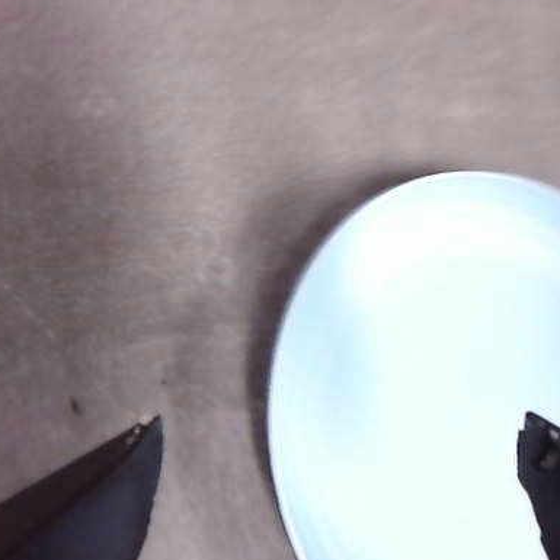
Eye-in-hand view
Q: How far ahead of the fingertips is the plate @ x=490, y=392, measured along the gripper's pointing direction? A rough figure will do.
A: That'd be 5 inches.
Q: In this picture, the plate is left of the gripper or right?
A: Right, that's it.
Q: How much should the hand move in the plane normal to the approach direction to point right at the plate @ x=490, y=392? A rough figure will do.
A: The gripper should go 2 inches right and 2 inches down.
